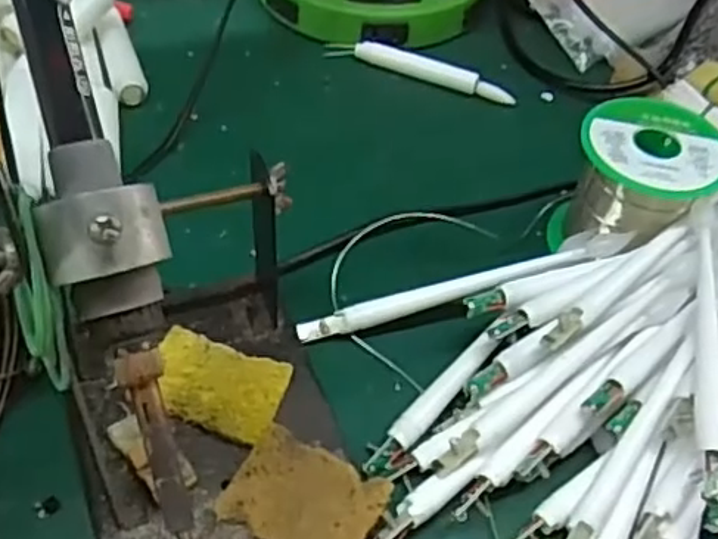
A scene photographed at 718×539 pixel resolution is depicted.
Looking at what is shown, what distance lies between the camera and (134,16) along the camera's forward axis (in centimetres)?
52.0

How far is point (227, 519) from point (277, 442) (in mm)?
34

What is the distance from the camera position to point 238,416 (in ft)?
1.083

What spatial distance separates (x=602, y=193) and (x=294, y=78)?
20.3 cm

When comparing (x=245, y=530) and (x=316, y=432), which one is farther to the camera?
(x=316, y=432)

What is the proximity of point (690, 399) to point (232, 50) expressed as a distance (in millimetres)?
335

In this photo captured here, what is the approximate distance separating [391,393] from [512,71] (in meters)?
0.246

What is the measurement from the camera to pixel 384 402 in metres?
0.360

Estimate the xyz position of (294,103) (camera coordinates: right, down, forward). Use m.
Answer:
(-0.038, -0.098, 0.487)

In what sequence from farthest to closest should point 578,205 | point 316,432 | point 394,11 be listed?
point 394,11 > point 578,205 > point 316,432

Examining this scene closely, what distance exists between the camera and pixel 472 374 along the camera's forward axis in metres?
0.350

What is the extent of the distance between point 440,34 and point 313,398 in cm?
27.2

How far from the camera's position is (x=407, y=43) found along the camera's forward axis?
1.676 feet

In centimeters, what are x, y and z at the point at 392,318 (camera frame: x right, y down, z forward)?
(1.5, 2.2, 36.9)

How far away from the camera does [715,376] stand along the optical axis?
0.316 metres

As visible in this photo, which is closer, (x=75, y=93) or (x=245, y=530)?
(x=75, y=93)

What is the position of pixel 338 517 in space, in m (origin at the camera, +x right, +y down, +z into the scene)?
(-0.007, 0.090, 0.299)

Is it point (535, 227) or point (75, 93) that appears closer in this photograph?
point (75, 93)

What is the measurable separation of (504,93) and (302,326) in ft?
0.680

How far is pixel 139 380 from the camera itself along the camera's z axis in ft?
0.713

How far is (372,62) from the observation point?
510mm

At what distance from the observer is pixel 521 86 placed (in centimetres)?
50.4

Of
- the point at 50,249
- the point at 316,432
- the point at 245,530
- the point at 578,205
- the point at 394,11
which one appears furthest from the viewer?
the point at 394,11
